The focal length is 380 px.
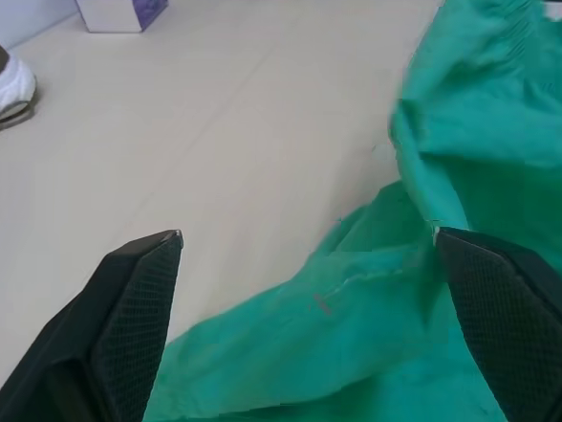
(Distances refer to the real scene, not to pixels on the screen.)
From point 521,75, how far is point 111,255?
16.3 cm

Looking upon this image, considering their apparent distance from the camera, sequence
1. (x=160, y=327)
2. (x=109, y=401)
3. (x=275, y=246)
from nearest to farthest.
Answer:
(x=109, y=401), (x=160, y=327), (x=275, y=246)

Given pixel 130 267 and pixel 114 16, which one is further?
pixel 114 16

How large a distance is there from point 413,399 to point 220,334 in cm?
9.8

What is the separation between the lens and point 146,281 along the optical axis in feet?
0.253

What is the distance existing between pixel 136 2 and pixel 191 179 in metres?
0.334

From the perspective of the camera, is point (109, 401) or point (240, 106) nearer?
point (109, 401)

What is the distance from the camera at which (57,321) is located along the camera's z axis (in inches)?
2.47

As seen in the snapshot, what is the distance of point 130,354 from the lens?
0.225ft

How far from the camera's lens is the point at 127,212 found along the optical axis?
0.962 ft

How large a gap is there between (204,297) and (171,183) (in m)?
0.115

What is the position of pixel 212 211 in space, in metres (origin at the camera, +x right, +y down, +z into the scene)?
(-0.052, 0.000, 0.290)

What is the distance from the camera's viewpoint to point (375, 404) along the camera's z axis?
16.1 centimetres

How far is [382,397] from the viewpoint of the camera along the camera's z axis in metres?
0.162

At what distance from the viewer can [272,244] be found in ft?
0.870

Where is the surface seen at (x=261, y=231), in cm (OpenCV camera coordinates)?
(-1.4, 1.5, 27.4)

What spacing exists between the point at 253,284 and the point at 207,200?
87mm

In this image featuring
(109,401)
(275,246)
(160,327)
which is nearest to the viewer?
(109,401)

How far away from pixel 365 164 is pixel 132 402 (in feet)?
0.897

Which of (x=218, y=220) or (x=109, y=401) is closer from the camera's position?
(x=109, y=401)

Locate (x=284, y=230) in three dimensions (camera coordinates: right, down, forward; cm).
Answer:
(0.3, 1.4, 27.3)

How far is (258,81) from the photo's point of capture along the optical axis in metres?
0.408

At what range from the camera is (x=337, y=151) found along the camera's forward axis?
0.325 m
